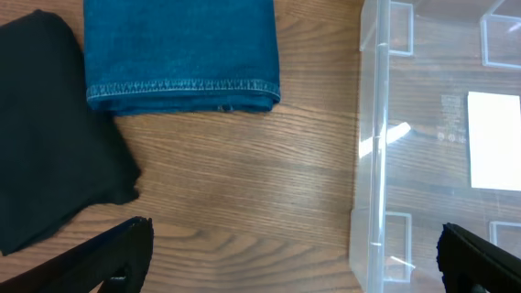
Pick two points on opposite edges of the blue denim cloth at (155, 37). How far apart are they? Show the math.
Actual size ≈ 20.5 cm
Opposite edges: (85, 39), (274, 34)
Apparent size = √((274 - 85)² + (39 - 34)²) = 189 px
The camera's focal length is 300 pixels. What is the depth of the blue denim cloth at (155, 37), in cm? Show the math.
Depth = focal length · actual size / apparent size = 300 · 20.5 / 189 = 32.5 cm
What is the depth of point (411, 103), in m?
0.380
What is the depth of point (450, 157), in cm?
36.9
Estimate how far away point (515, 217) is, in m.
0.360
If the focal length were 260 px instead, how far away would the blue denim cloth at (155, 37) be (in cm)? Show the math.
Depth = focal length · actual size / apparent size = 260 · 20.5 / 189 = 28.2 cm
